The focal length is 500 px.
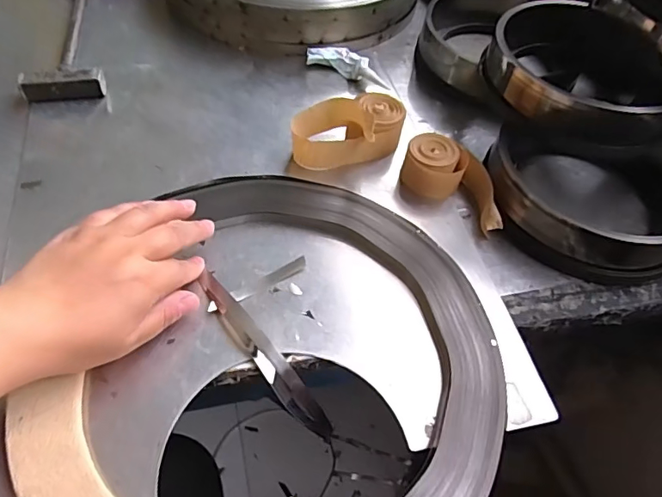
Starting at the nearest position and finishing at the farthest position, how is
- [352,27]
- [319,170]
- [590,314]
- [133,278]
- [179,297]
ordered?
[133,278], [179,297], [590,314], [319,170], [352,27]

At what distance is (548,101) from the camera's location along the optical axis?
447 millimetres

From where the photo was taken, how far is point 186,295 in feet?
1.111

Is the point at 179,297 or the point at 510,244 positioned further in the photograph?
the point at 510,244

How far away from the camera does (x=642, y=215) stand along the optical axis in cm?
46.7

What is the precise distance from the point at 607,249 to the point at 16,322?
0.430 metres

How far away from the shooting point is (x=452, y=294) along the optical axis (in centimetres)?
38.2

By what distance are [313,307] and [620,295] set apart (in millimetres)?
251

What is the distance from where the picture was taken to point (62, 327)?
276mm

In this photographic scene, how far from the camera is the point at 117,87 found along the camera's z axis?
505mm

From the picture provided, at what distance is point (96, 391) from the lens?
324 millimetres

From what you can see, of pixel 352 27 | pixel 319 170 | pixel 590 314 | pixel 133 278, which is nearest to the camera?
pixel 133 278

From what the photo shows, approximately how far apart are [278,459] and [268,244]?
75.5 cm

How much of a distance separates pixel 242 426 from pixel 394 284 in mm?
768

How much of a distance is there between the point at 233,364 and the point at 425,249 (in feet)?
0.575

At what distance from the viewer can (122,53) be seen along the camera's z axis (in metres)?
0.535

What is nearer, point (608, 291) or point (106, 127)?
point (608, 291)

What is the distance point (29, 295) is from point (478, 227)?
1.118 ft

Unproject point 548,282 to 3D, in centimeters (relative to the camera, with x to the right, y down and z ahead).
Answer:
(17.7, 2.8, 41.2)

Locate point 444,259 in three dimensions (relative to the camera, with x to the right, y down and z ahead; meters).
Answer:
(0.090, 0.009, 0.401)

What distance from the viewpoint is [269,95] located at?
522mm

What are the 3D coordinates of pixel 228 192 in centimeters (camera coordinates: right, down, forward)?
(-8.6, -4.7, 42.0)

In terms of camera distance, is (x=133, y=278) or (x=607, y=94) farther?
(x=607, y=94)
